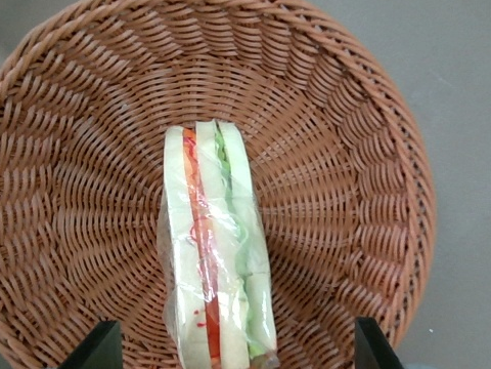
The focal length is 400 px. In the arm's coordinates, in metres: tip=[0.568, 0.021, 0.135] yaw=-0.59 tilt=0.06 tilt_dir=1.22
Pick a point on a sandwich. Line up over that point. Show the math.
Sandwich: pixel (219, 314)
Spot straight below the gripper: (240, 282)
Gap right in the image ≈ -0.009 m
Gap up in the image ≈ -0.011 m
Image right, in the arm's axes = (cos(yaw), sin(yaw)) = (cos(-0.59), sin(-0.59)) = (0.831, -0.556)
Image up, in the arm's axes = (-sin(yaw), cos(yaw)) = (0.556, 0.831)
Move = gap right × image right + gap up × image up = -0.009 × (0.831, -0.556) + (-0.011) × (0.556, 0.831) = (-0.014, -0.004) m
Goal = tip + move = (0.568, 0.021) + (-0.014, -0.004) = (0.554, 0.017) m
Length of the move = √((-0.014)² + (-0.004)²) = 0.015 m
Lined up before moving (within 0.02 m)? 0.015 < 0.02, so yes
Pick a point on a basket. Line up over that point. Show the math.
Basket: pixel (58, 177)
Spot straight below the gripper: (240, 282)
Gap right in the image ≈ -0.137 m
Gap up in the image ≈ 0.041 m
Image right, in the arm's axes = (cos(yaw), sin(yaw)) = (cos(-0.59), sin(-0.59)) = (0.831, -0.556)
Image up, in the arm's axes = (-sin(yaw), cos(yaw)) = (0.556, 0.831)
Move = gap right × image right + gap up × image up = -0.137 × (0.831, -0.556) + 0.041 × (0.556, 0.831) = (-0.091, 0.110) m
Goal = tip + move = (0.568, 0.021) + (-0.091, 0.110) = (0.477, 0.131) m
Length of the move = √((-0.091)² + 0.110²) = 0.143 m
Lined up before moving (within 0.02 m)? 0.143 ≥ 0.02, so no
